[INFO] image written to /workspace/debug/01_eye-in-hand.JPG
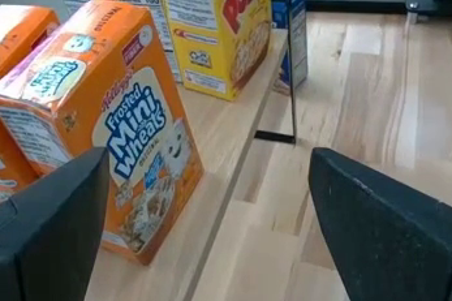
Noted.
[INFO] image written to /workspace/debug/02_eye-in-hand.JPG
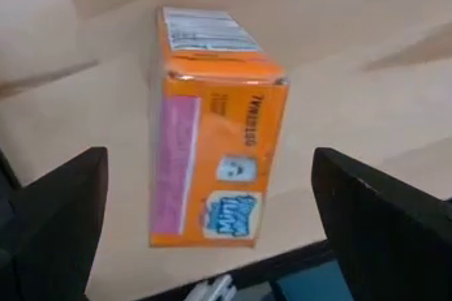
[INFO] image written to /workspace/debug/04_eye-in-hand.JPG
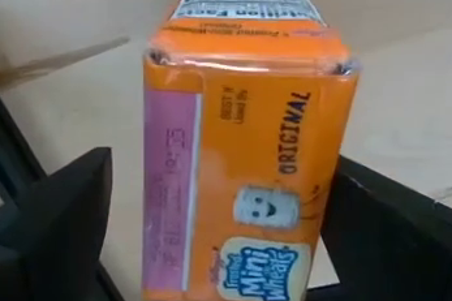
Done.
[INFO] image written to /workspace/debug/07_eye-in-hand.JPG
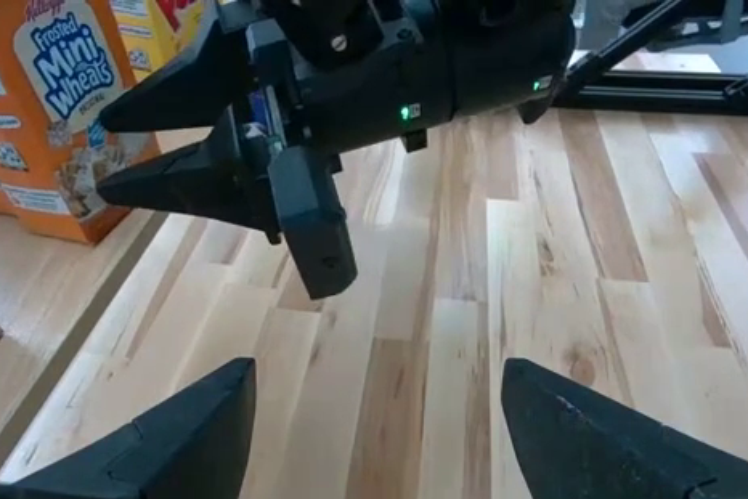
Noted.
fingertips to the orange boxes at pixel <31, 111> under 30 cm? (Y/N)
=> Y
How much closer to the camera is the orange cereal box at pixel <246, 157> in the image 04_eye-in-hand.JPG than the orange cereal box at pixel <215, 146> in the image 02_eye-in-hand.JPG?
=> 5.6 cm
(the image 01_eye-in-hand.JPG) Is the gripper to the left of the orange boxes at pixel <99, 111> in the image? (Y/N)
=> N
